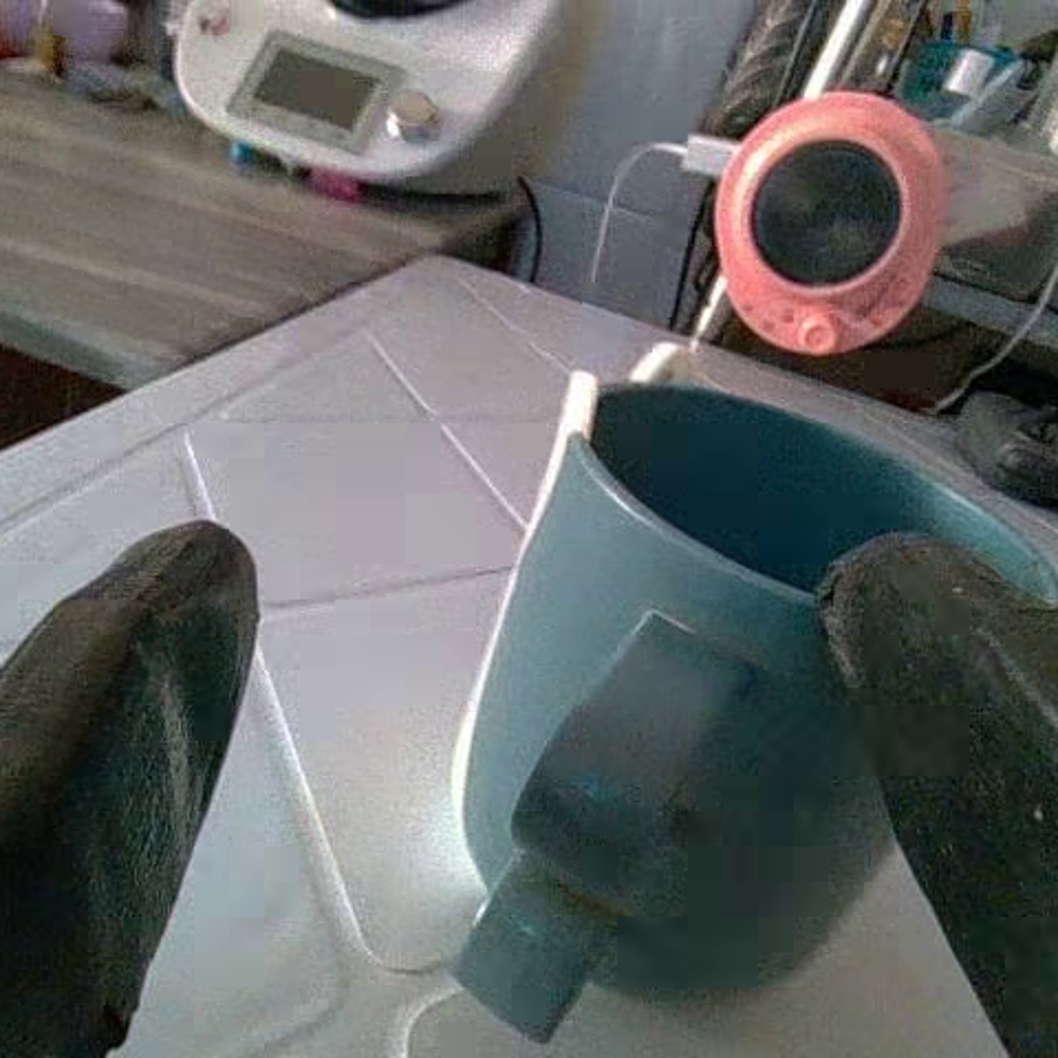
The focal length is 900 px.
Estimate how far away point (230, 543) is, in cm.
9.6
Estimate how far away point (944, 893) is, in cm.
7.9
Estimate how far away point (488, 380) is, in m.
0.419
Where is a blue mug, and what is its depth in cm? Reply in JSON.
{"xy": [635, 805], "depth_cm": 10.0}
